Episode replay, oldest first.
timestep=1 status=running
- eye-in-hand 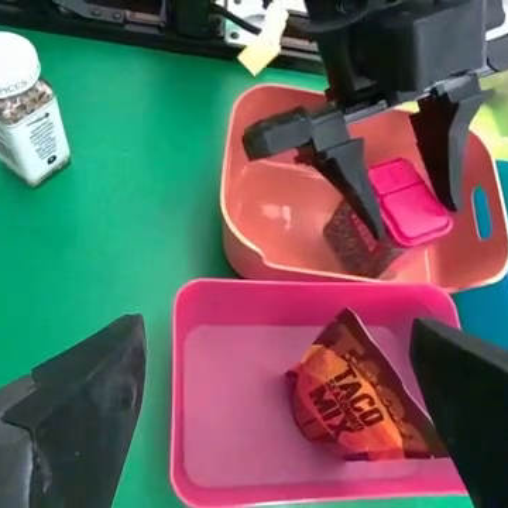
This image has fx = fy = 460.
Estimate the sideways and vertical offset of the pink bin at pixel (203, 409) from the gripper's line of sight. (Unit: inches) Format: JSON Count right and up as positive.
{"right_in": -1.3, "up_in": -6.0}
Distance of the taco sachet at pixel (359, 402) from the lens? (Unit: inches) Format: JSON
{"result_in": 10.0}
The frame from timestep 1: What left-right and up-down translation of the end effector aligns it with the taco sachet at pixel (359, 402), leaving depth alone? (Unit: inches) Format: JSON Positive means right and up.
{"right_in": 2.2, "up_in": -4.3}
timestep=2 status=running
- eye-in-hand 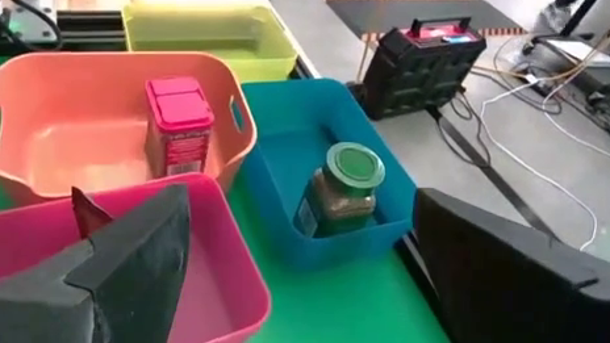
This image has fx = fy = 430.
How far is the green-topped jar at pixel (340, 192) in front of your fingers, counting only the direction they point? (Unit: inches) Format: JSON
{"result_in": 7.2}
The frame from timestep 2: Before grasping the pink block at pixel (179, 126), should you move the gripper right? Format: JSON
{"result": false}
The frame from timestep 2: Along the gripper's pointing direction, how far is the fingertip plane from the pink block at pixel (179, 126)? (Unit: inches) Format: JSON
{"result_in": 9.1}
